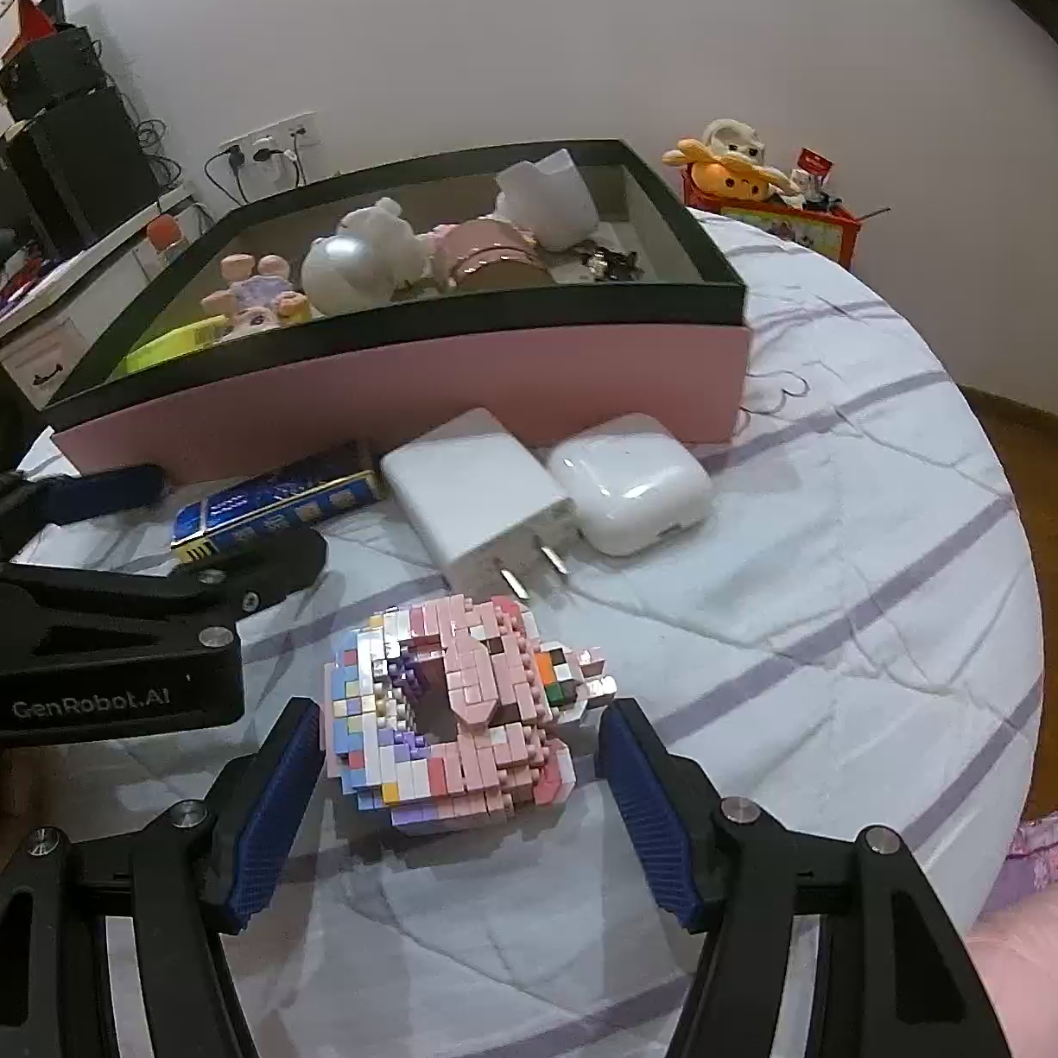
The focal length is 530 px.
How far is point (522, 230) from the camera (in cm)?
24.0
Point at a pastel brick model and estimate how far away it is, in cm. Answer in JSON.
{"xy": [459, 718], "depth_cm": 10.0}
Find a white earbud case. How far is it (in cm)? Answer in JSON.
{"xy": [629, 483], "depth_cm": 14.2}
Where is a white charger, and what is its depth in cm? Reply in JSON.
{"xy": [478, 502], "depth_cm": 14.6}
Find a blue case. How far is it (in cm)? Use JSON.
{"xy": [275, 509], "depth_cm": 17.3}
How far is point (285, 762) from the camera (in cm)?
9.1
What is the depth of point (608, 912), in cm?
9.5
